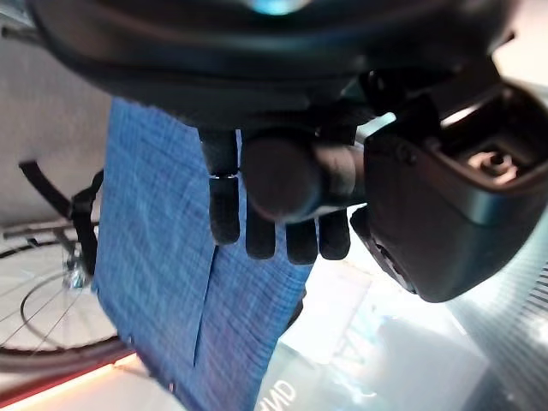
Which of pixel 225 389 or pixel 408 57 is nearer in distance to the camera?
pixel 408 57

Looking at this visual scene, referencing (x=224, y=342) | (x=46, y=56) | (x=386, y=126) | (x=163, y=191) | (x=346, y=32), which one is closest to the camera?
(x=346, y=32)

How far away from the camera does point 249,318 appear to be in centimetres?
27.8

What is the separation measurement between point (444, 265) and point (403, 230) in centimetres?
1.3

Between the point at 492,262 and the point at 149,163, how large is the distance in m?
0.421

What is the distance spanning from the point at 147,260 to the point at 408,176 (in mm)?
418

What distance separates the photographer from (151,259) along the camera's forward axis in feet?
1.279

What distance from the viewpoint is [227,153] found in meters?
0.143

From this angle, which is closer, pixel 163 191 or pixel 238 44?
pixel 238 44

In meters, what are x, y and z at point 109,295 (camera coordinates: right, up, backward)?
(-0.334, -0.154, -0.488)

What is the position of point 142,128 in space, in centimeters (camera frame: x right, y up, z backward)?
(-22.0, 13.0, -39.6)

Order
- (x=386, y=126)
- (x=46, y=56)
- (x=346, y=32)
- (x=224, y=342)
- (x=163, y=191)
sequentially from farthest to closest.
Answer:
(x=46, y=56) > (x=163, y=191) > (x=224, y=342) > (x=386, y=126) > (x=346, y=32)

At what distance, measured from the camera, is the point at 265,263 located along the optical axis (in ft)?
0.874

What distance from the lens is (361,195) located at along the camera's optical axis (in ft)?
0.321

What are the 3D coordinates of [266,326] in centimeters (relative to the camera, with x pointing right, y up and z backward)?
(-2.0, -11.5, -26.4)

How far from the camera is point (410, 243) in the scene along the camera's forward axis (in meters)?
0.072

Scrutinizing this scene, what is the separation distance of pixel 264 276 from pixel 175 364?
24.7 cm

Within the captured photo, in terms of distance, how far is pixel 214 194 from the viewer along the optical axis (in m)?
0.150

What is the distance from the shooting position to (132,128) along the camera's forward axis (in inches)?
16.25

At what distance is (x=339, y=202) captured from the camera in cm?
9.1

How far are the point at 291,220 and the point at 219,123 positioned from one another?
0.037 metres

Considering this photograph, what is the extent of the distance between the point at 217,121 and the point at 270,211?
33 millimetres

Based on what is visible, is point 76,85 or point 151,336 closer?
point 151,336
